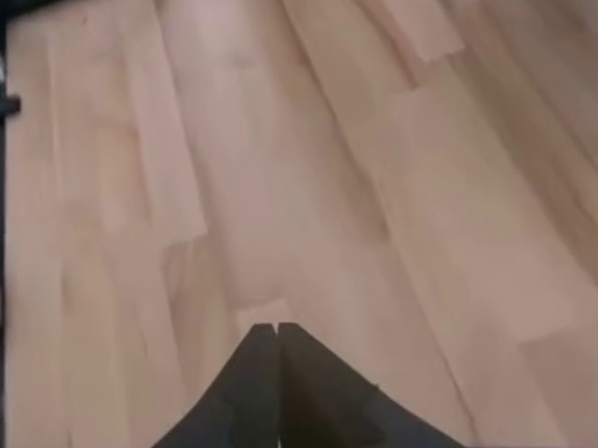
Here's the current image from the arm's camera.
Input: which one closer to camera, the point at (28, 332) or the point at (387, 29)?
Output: the point at (28, 332)
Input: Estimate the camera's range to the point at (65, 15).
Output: 0.642 metres
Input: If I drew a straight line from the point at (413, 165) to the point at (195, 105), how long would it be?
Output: 0.223 metres
